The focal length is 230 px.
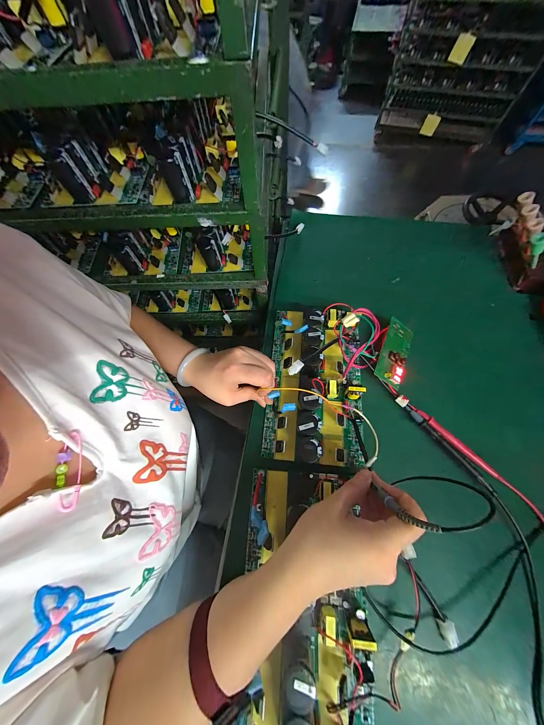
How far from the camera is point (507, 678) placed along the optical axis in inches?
9.17

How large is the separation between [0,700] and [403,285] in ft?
1.947

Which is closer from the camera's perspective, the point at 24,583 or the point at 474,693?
the point at 24,583

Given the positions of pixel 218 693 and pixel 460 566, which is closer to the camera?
pixel 218 693

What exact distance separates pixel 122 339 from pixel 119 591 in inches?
9.11

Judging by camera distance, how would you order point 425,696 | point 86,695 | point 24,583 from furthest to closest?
point 425,696
point 86,695
point 24,583

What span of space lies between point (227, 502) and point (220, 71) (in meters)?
0.609

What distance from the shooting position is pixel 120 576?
0.191 metres

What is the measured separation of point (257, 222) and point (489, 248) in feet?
1.445

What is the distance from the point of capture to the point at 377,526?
0.199m

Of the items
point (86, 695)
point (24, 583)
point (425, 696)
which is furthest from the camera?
point (425, 696)

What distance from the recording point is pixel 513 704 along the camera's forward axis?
0.740ft

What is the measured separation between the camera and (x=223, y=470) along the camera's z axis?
515 millimetres

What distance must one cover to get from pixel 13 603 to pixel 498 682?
0.433 metres

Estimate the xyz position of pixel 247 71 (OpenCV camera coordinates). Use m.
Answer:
(-0.020, -0.240, 0.191)

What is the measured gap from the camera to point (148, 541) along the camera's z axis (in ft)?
0.709

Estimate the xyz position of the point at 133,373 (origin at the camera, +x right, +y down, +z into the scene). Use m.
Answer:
(-0.147, 0.012, 0.244)

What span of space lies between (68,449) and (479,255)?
0.648 m

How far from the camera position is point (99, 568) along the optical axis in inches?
7.14

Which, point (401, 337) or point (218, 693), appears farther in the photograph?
point (401, 337)

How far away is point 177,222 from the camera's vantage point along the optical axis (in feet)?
1.024

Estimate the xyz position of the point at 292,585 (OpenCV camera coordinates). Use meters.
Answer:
(0.018, 0.191, 0.199)

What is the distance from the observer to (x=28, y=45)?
0.229m
